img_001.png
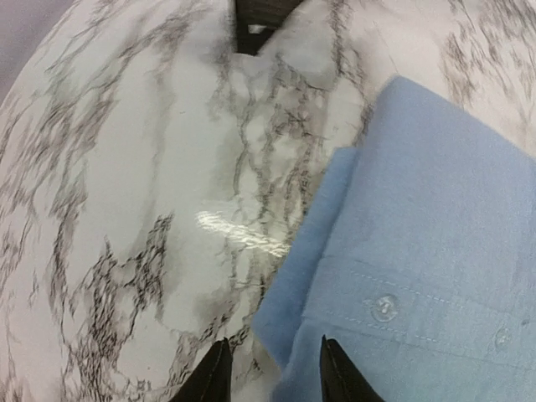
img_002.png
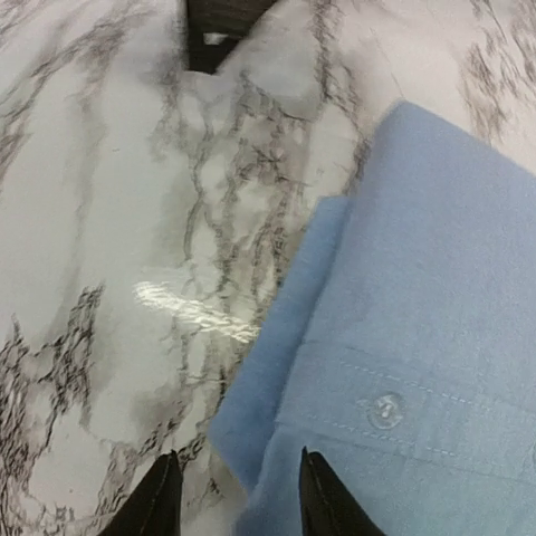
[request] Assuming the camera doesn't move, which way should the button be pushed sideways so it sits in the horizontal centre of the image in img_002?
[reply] Left.
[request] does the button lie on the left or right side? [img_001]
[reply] Right.
